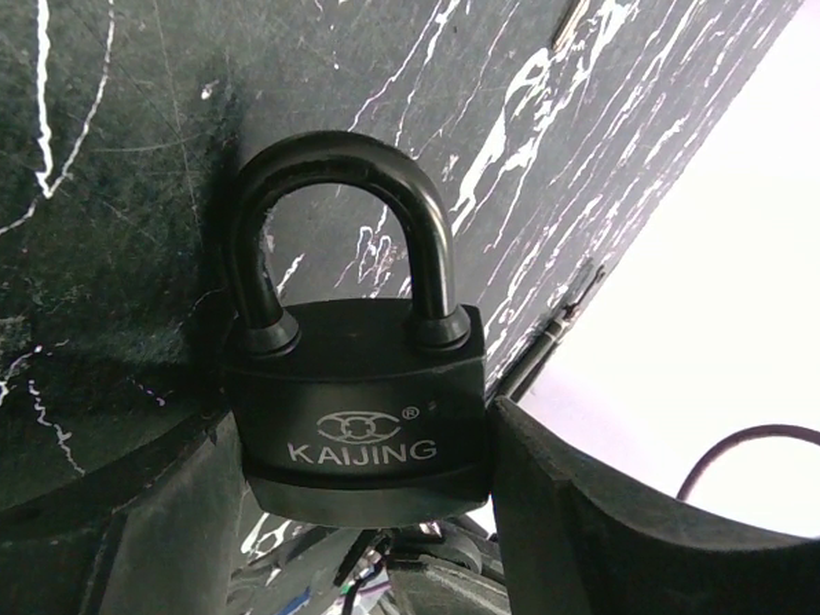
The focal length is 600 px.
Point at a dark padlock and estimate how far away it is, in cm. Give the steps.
Position in the image: (351, 372)
Edge pixels: (230, 335), (480, 323)
Span in the image = √((480 − 230)² + (335 − 323)²) = 250 px
Real span ≈ 5.0 cm
Distance = focal length × real span / span in the image = 600 × 5.0 / 250 = 12.0 cm
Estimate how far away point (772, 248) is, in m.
0.612
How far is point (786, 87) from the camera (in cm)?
60.2
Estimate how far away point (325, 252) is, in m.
0.141
